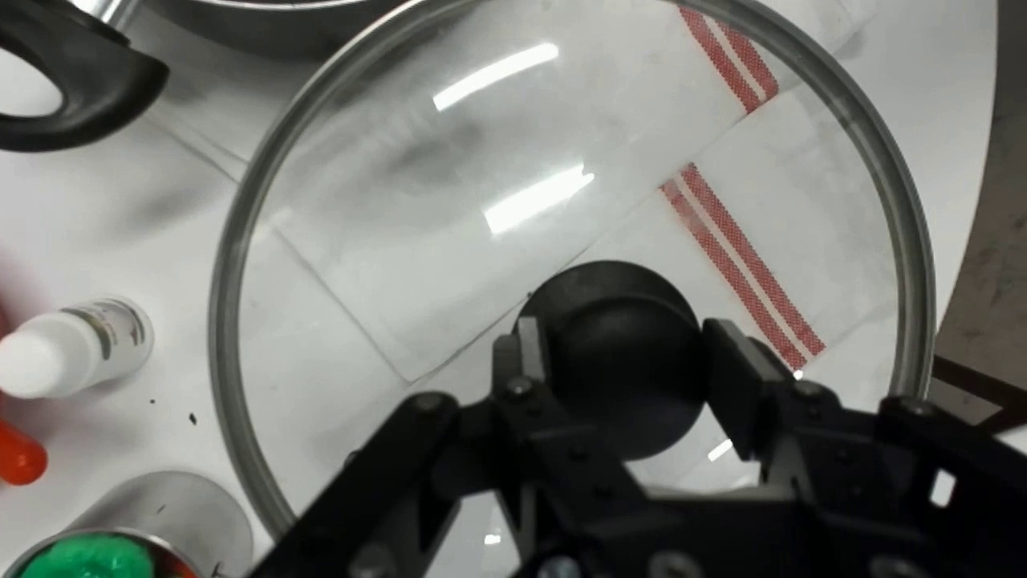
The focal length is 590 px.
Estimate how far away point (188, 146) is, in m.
0.308
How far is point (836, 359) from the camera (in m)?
0.362
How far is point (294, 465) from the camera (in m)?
0.331
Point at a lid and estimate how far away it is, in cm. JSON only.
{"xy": [522, 139], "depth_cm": 32.7}
